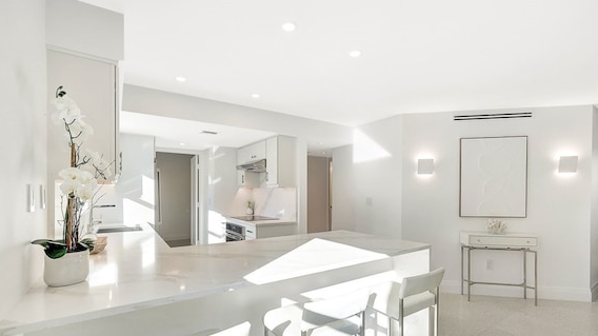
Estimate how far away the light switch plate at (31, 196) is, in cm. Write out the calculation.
Endpoints: (30, 184), (31, 212)
Physical size ≈ 12.0 cm
Apparent size = √((31 − 30)² + (212 − 184)²) = 28 px
Focal length ≈ 280 px
Depth = focal length × physical size / apparent size = 280 × 12.0 / 28 = 120.0 cm
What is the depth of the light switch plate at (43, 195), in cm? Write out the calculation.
Endpoints: (42, 184), (42, 209)
Physical size ≈ 12.4 cm
Apparent size = 209 − 184 = 25 px
Depth = focal length × physical size / apparent size = 280 × 12.4 / 25 = 138.9 cm
